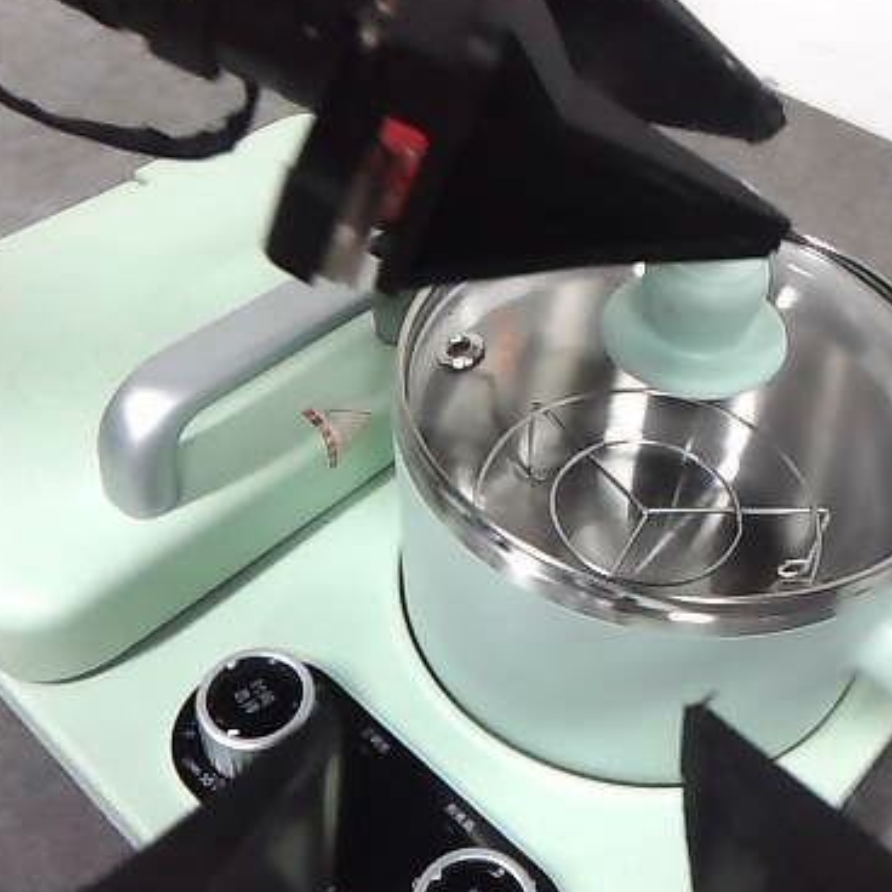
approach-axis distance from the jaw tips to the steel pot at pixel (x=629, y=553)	19.9 centimetres
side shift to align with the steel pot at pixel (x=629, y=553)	3.7 centimetres right
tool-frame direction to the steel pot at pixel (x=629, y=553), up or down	down
